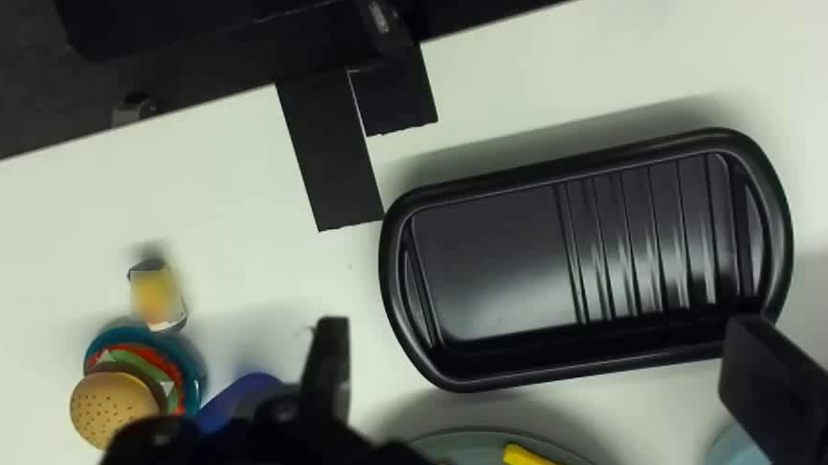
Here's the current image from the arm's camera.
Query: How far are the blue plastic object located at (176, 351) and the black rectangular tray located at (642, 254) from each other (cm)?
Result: Estimated: 35.4 cm.
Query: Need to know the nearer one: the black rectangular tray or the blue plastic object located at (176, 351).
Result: Going with the black rectangular tray.
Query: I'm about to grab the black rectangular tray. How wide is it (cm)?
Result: Around 14.8 cm across.
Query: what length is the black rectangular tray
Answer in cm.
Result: Best guess, 26.3 cm.
